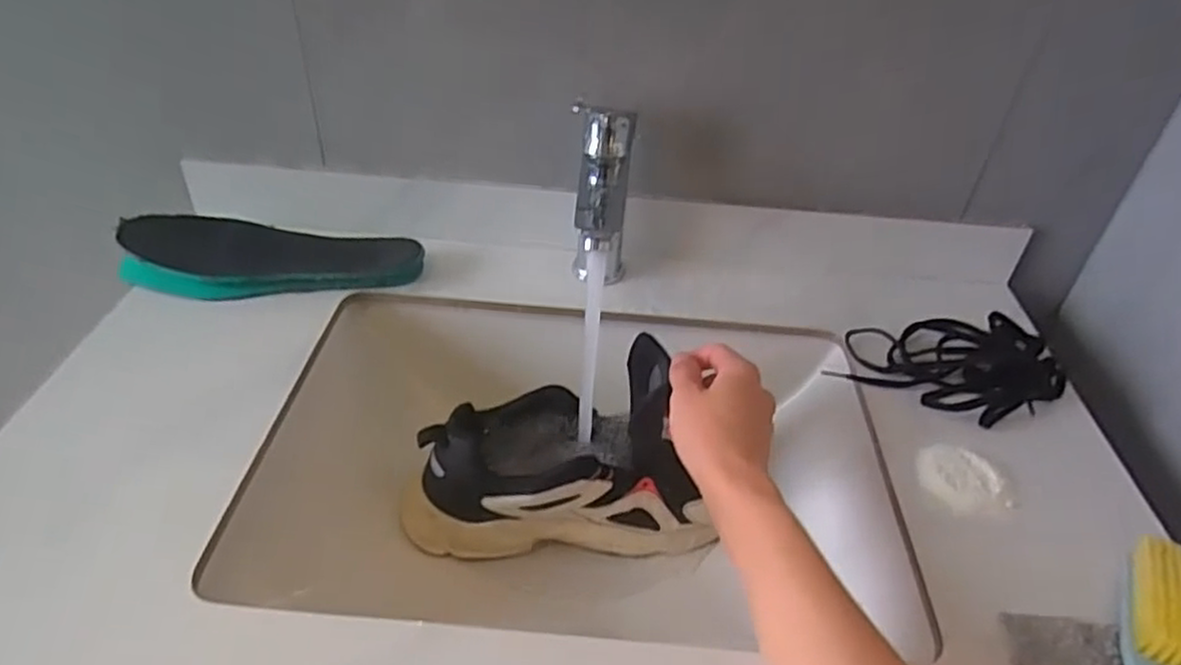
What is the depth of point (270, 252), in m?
0.641
